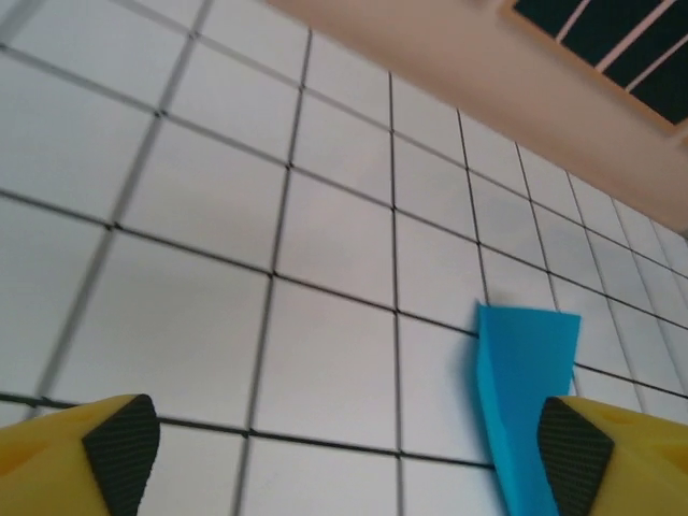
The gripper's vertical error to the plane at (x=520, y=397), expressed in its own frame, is 6.7 inches down.
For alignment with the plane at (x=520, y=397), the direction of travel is right.
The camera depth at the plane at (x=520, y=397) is 13.0 inches.
